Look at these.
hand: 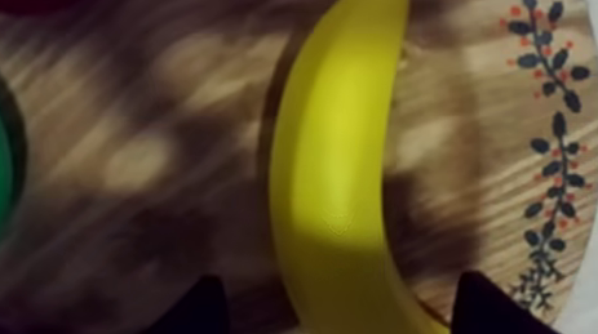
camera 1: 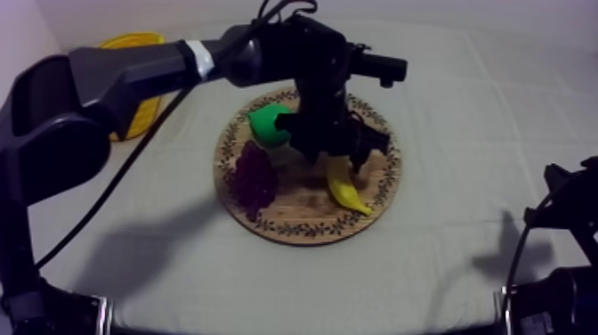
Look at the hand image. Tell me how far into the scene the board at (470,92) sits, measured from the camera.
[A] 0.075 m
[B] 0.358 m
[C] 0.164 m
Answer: [C] 0.164 m
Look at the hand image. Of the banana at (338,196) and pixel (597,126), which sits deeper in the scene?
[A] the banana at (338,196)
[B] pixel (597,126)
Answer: [B] pixel (597,126)
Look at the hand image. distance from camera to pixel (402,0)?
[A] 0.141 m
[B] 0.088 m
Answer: [A] 0.141 m
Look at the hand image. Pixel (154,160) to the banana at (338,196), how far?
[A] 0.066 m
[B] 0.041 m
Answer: [A] 0.066 m
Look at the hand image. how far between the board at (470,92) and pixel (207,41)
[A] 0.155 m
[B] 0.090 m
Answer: [B] 0.090 m
